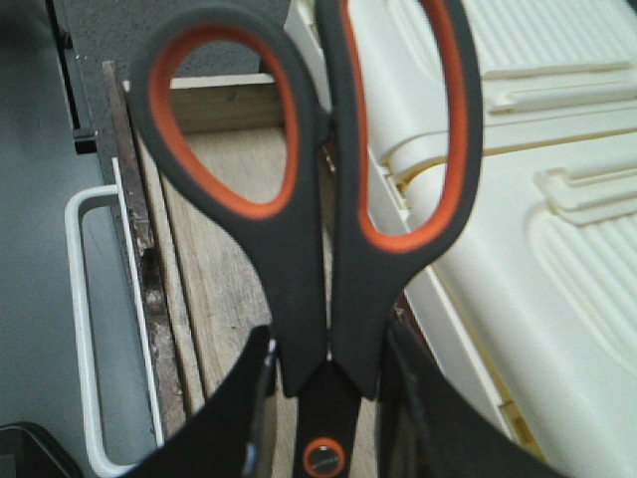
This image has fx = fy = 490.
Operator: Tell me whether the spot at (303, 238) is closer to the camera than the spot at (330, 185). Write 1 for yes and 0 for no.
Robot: 1
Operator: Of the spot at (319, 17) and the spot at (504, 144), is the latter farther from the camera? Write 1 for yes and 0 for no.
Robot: 1
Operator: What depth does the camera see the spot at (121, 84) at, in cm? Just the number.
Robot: 30.8
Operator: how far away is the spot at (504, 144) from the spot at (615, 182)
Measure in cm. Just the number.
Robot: 5.5
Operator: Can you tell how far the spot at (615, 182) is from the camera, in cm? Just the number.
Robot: 23.6
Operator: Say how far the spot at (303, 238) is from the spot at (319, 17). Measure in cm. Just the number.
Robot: 4.8
